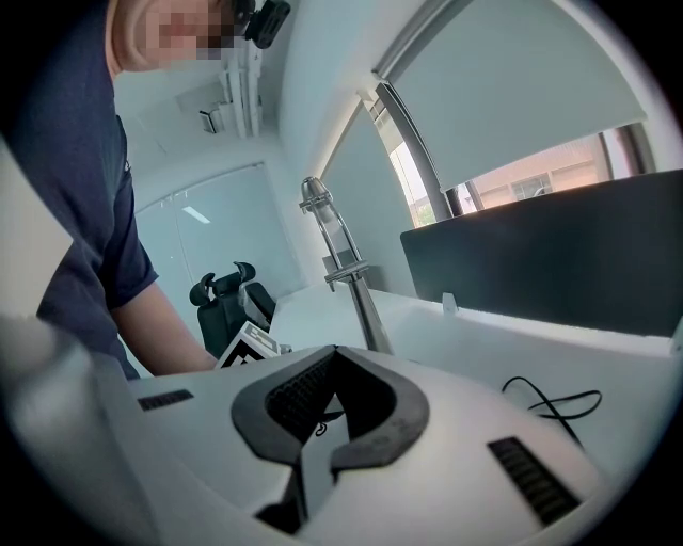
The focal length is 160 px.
From this vantage point, how far off is the spot at pixel [391, 251]?
=> 85.8 centimetres
Camera distance of the spot at pixel [229, 198]?
=> 155.7 centimetres
Is the spot at pixel [438, 194] more remote from the camera than the black office chair near [221, 302]? (Y/N)
=> N
how far past the spot at pixel [438, 230] is the spot at pixel [273, 299], depth-wise
=> 137.9 centimetres
Depth check: is the spot at pixel [317, 180] in front of the spot at pixel [445, 229] from the camera's point of view? (Y/N)
=> Y
